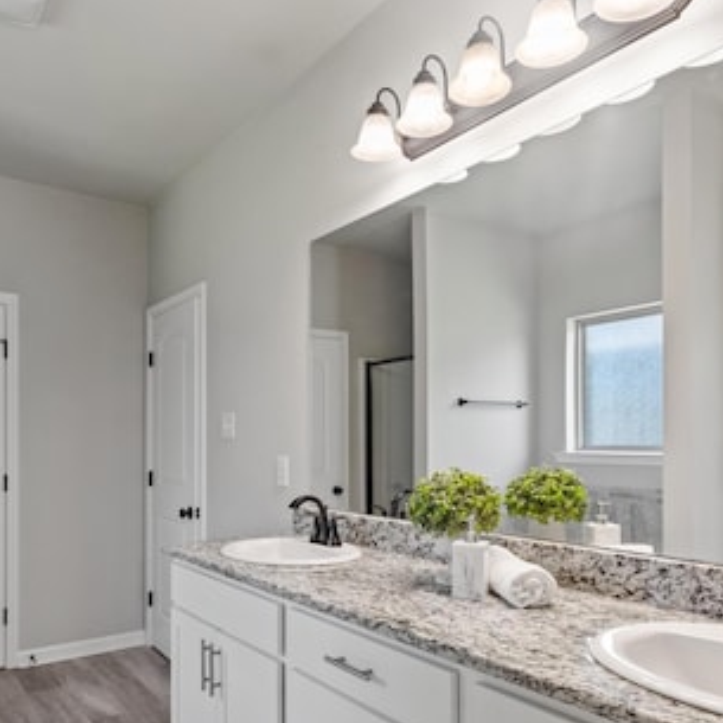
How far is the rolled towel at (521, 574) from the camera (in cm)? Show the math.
Edge pixels: (486, 565), (554, 600)
Real size ≈ 16.5 cm
Size in pixels = sqrt((554 - 486)^2 + (600 - 565)^2) = 76 px
Focal length ≈ 660 px
Distance = focal length * real size / size in pixels = 660 * 16.5 / 76 = 143.3 cm
